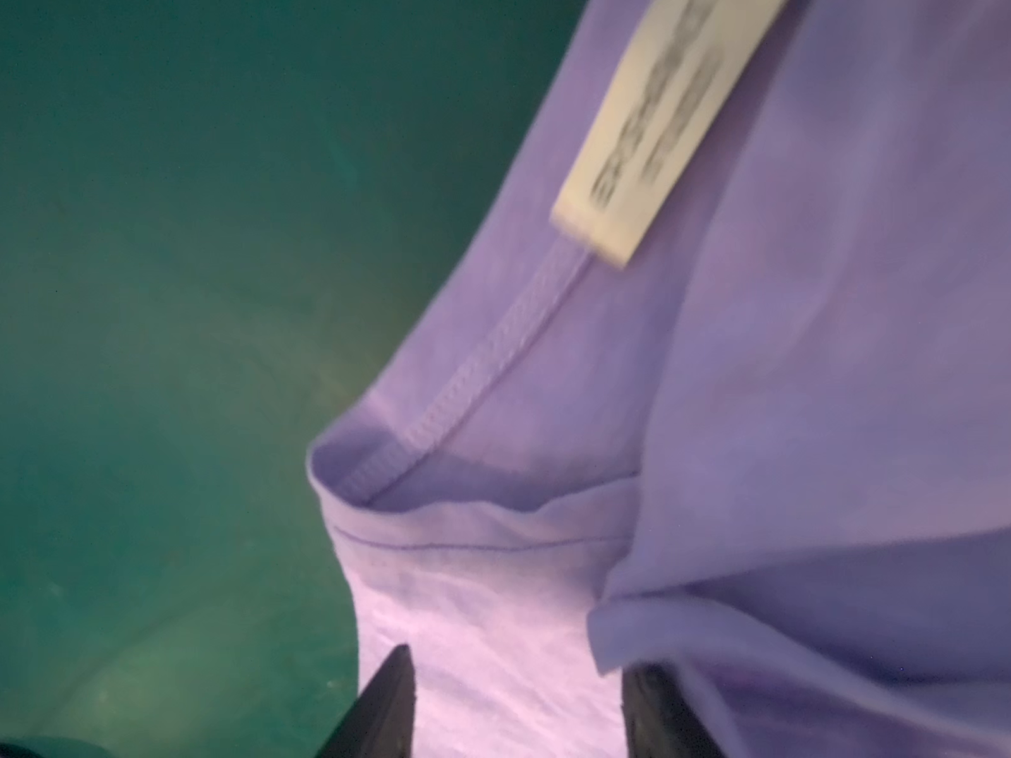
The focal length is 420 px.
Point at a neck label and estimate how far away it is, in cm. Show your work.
Position in the image: (651, 131)
Opposite edges: (612, 80), (704, 135)
Size in the image = √((704 − 612)² + (135 − 80)²) = 107 px
True size ≈ 1.7 cm
Distance from the camera = focal length × true size ÷ size in the image = 420 × 1.7 ÷ 107 = 6.7 cm
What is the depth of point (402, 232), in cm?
8.6
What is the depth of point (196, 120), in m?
0.088
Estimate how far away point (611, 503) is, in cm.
8.7
